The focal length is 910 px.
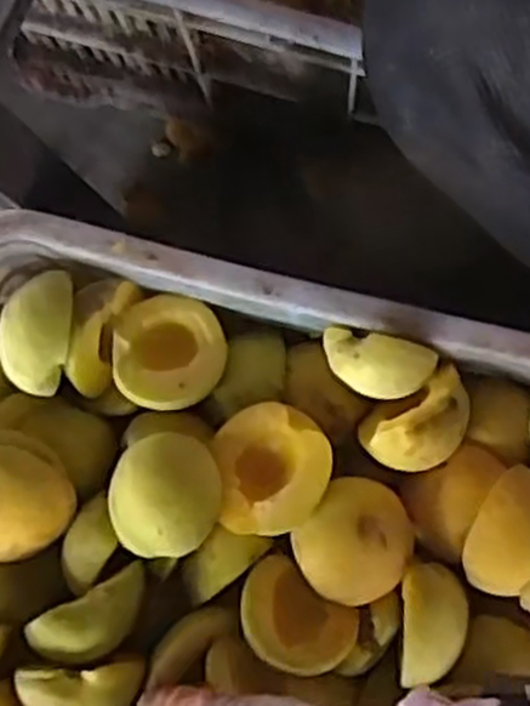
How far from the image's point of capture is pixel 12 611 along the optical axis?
52.7 centimetres

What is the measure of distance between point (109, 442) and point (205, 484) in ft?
0.237

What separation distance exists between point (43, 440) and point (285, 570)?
0.475ft

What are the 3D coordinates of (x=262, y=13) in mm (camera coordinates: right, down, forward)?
(-2, -193, 494)

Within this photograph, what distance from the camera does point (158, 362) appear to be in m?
0.500

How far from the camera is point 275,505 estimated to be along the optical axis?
481mm

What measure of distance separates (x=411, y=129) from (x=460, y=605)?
250mm

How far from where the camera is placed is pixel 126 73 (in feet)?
2.263

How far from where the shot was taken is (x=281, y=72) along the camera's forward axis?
0.595 m

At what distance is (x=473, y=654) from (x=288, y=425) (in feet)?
0.490

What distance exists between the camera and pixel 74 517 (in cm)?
50.9

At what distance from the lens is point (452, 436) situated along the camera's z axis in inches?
18.72

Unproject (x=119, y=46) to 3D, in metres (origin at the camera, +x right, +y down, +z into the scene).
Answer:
(-0.101, -0.213, 0.614)

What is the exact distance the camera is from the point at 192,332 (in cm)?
51.1

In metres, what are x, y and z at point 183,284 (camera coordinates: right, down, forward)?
(-0.043, -0.039, 0.493)

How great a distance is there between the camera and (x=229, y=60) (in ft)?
1.941
